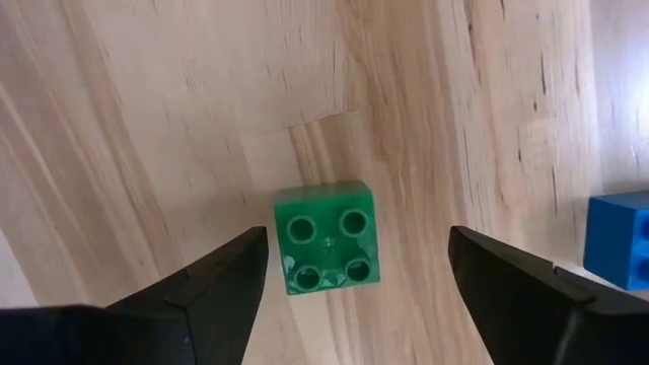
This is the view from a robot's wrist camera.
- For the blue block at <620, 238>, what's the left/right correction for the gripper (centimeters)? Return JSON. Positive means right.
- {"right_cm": 10.0}
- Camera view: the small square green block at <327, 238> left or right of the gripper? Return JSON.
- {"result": "left"}
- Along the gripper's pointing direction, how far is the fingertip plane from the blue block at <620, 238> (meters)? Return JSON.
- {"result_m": 0.015}
